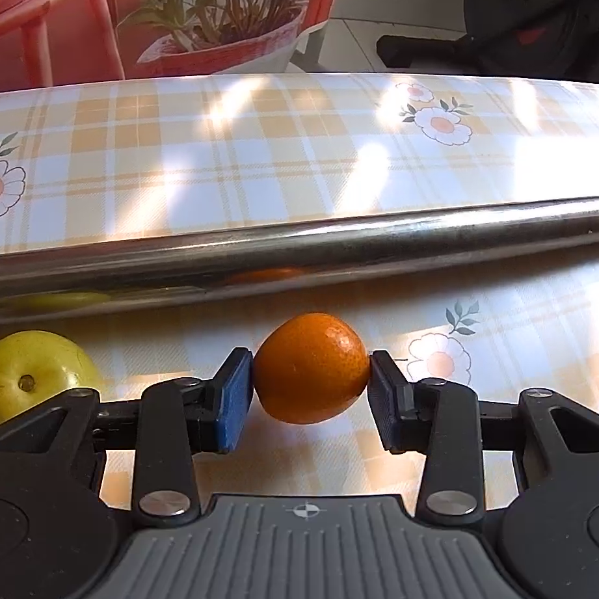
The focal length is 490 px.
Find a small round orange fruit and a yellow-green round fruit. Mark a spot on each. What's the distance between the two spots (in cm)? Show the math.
Small round orange fruit: pixel (311, 367), depth ≈ 13.3 cm
Yellow-green round fruit: pixel (25, 367), depth ≈ 12.4 cm
Offset in the image plane ≈ 8.5 cm
Depth offset = 13.3 - 12.4 = 0.9 cm
Straight-line distance = √(offset in the image plane² + depth offset²) = √(8.5² + 0.9²) = 8.5 cm
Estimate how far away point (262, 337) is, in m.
0.190
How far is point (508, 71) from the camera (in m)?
1.064
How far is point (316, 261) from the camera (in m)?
0.189
